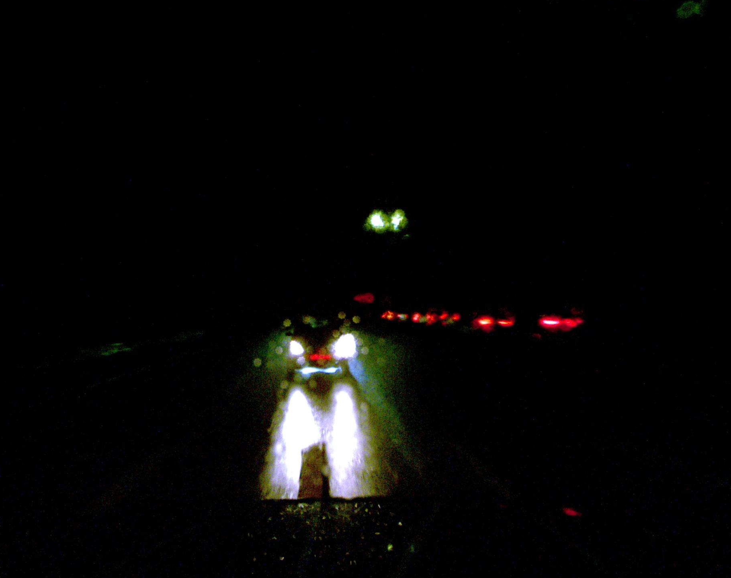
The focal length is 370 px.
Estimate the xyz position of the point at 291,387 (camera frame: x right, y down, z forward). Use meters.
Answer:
(-1.62, 2.16, 7.81)

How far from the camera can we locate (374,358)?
12.3m

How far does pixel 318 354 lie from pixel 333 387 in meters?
1.50

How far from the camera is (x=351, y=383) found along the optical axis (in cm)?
835

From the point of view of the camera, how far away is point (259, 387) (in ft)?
25.9

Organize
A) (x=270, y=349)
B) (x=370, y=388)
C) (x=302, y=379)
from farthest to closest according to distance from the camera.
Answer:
1. (x=270, y=349)
2. (x=302, y=379)
3. (x=370, y=388)

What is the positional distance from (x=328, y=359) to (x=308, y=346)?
0.57 meters

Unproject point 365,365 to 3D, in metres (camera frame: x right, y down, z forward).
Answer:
(0.00, 2.27, 10.86)

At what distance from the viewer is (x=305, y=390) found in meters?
8.51

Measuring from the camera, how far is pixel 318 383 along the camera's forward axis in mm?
8923

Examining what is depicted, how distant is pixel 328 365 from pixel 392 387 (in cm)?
181

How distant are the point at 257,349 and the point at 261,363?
4.53m

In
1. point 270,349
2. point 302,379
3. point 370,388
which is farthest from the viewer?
point 270,349

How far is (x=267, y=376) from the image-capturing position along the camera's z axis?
9285mm

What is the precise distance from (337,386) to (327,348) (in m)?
1.09

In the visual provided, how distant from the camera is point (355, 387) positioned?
25.8ft

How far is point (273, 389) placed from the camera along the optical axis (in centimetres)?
768

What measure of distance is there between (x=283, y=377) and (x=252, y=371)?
68.0 inches

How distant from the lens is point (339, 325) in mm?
11150

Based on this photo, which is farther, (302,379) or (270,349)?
(270,349)

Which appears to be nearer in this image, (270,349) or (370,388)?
(370,388)

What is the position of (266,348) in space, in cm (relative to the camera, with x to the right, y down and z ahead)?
(-462, 277, 1658)

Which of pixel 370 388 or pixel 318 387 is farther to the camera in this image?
pixel 318 387
